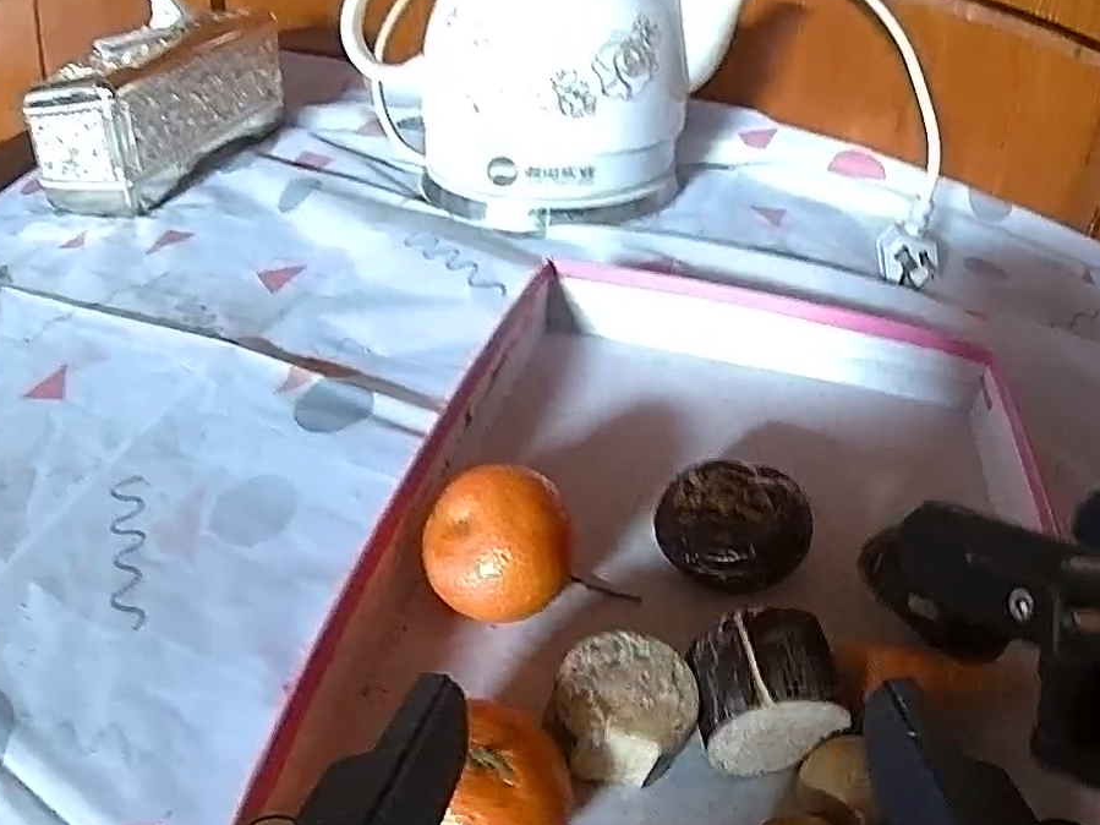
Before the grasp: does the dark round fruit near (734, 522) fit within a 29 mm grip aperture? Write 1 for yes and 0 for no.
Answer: 0
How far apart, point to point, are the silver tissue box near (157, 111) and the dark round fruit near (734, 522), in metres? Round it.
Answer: Just about 0.44 m.
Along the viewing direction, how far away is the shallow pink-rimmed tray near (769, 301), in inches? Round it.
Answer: Approximately 11 in.
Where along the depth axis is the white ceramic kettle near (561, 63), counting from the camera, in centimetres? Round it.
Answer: Its depth is about 32 cm.
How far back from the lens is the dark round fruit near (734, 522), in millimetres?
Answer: About 204 mm from the camera.
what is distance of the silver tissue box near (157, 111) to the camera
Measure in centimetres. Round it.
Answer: Somewhere near 35 cm.
